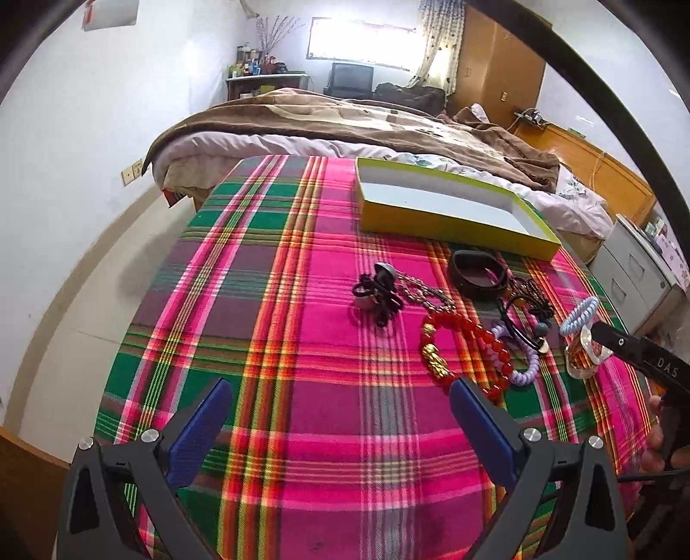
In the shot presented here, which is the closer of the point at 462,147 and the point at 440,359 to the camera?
the point at 440,359

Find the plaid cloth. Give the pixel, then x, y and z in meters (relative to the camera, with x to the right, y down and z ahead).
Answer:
(301,344), at (-0.026, 0.028, 0.167)

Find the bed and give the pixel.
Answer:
(345, 125)

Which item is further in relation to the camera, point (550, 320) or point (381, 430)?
point (550, 320)

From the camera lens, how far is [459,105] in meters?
1.855

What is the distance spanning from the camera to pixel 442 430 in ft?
0.447

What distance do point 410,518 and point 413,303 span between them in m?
0.154

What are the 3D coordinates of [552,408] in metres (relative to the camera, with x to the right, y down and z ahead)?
(0.164, 0.084, 0.146)

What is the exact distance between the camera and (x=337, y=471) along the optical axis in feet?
0.383

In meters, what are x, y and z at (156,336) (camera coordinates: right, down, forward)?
(-0.132, 0.025, 0.153)

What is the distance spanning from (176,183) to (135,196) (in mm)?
852

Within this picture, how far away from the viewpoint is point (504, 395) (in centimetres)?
15.4

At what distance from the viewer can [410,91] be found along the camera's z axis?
1917 millimetres

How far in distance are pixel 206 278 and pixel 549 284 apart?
36.9 cm

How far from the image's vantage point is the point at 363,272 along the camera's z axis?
8.74 inches

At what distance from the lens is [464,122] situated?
1580 millimetres

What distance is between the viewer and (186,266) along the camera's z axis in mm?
202

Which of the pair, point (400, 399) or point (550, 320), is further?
point (550, 320)

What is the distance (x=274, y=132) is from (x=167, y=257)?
0.628 metres
